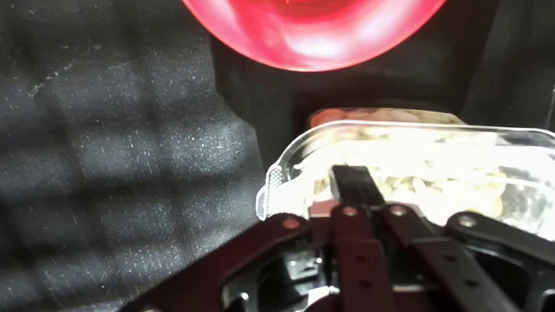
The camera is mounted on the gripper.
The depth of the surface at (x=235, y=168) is 25.5 cm.
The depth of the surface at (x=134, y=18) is 20.3 cm.
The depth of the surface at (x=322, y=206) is 14.3 cm.
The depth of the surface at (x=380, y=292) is 8.7 cm.
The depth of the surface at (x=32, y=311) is 30.2 cm.
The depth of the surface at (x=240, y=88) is 22.8 cm.
